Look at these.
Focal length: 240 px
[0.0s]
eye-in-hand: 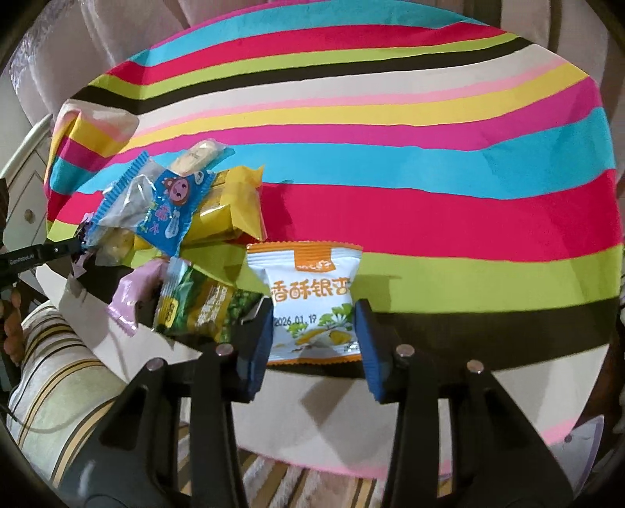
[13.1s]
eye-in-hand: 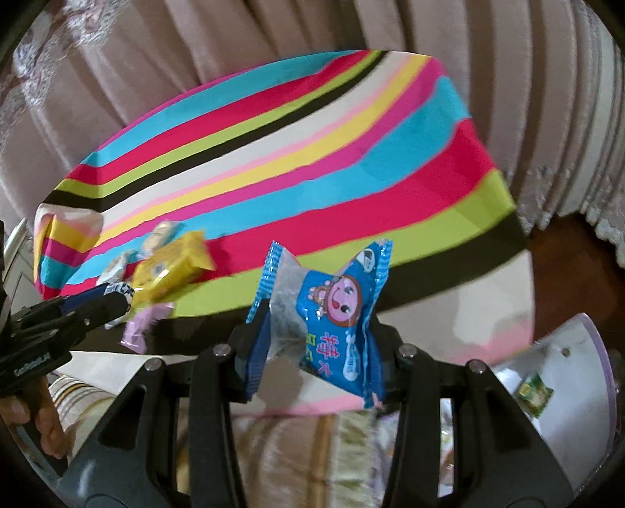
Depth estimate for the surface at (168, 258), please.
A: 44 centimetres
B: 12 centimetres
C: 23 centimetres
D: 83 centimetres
C
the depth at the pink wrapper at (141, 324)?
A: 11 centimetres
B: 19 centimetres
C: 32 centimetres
B
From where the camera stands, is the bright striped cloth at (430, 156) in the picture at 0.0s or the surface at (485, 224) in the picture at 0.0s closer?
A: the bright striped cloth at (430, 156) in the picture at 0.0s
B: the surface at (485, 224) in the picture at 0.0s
B
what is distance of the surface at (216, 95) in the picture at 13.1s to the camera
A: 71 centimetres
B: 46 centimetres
B
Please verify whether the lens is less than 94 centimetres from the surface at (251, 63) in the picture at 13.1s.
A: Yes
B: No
A
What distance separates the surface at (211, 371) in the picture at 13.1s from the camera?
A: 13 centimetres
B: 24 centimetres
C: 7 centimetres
C
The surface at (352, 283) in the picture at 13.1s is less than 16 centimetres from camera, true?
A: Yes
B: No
A
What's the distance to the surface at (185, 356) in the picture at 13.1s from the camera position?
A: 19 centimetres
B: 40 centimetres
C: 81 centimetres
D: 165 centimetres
A
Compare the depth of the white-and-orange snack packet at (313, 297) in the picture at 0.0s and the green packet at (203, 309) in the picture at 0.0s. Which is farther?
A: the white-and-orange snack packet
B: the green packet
B
